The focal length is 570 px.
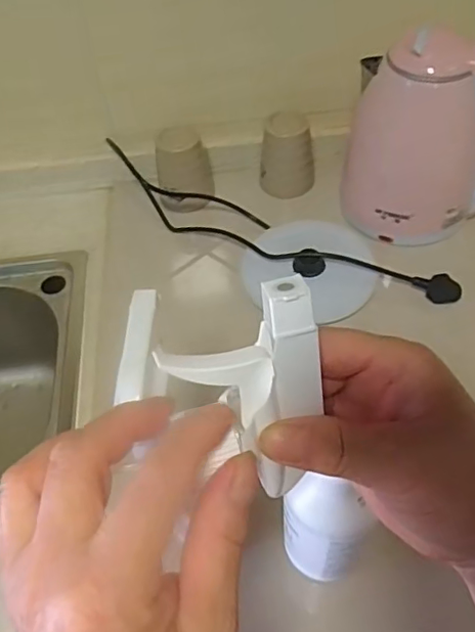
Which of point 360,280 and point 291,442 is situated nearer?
point 291,442

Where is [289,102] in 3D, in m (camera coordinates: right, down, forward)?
(0.078, -0.322, 0.862)

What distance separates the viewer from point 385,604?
0.464 meters

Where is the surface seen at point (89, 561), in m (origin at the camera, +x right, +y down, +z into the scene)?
(-0.042, 0.070, 0.161)

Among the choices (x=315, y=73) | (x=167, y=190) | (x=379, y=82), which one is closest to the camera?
(x=379, y=82)

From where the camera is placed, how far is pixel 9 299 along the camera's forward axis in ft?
2.689

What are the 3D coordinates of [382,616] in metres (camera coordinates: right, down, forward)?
(0.118, 0.246, 0.461)

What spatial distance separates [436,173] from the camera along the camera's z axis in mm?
635

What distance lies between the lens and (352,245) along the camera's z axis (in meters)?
0.677

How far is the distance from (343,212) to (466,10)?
1.204 feet

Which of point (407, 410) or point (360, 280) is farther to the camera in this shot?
point (360, 280)

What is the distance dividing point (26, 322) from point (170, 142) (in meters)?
0.348

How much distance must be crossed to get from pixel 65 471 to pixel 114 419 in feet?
0.079

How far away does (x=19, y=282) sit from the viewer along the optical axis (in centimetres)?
71.5

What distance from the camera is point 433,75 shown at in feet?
1.923

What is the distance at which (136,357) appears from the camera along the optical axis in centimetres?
32.2

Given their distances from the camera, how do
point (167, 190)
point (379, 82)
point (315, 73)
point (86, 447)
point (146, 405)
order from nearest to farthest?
point (86, 447), point (146, 405), point (379, 82), point (167, 190), point (315, 73)

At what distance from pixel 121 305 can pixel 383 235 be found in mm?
332

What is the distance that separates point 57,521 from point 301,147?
62.6 cm

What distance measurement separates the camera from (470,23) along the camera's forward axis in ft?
2.693

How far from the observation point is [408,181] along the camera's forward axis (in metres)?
0.644

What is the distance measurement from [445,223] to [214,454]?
1.826 ft
